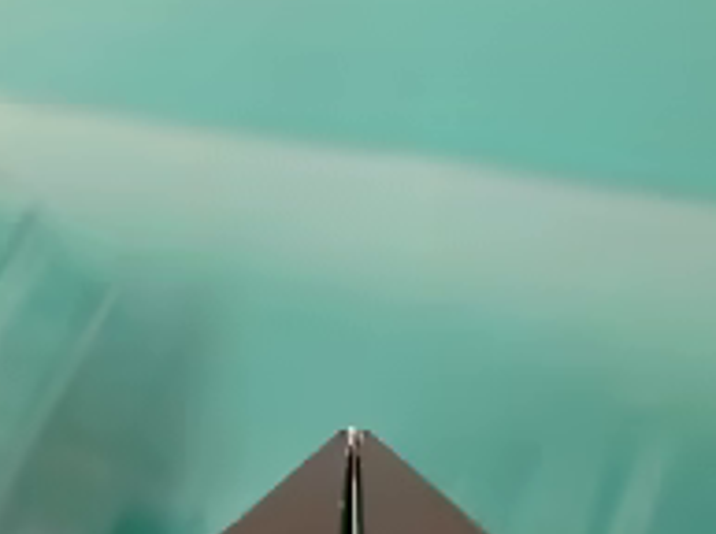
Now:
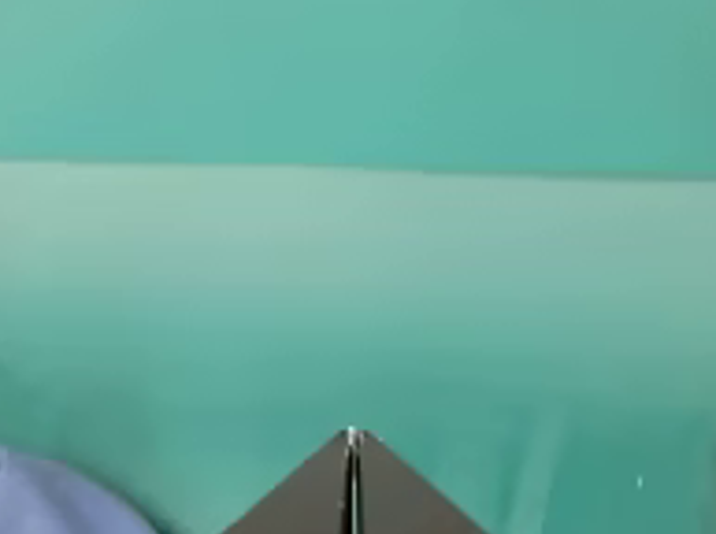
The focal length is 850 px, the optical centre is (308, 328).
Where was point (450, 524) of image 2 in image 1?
on the gripper
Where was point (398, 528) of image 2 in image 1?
on the gripper
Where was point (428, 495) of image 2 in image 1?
on the gripper
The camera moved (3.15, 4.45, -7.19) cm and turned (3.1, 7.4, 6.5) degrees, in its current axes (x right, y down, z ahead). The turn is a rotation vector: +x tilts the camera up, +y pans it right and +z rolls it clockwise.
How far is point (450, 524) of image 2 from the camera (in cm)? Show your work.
Same point in image 1: it moves with the camera, so can't triangulate
Depth by eye ≈ 12.3 cm
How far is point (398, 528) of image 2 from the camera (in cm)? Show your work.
Same point in image 1: it moves with the camera, so can't triangulate
Depth by eye ≈ 12.1 cm
